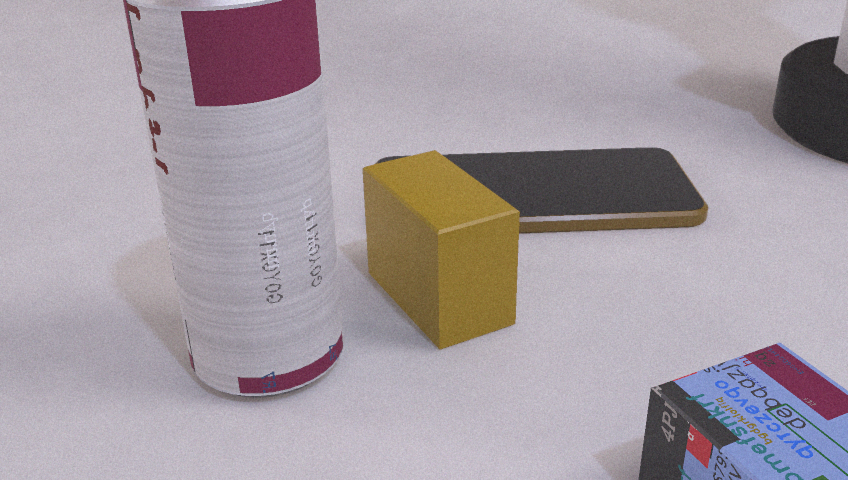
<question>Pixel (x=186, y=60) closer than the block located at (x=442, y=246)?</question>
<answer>yes</answer>
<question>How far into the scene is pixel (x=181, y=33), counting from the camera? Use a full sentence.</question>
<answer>Seen from the camera, pixel (x=181, y=33) lies at a depth of 23.0 cm.</answer>
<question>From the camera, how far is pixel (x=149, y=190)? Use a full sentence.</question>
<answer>The distance from the camera to pixel (x=149, y=190) is 43.0 cm.</answer>
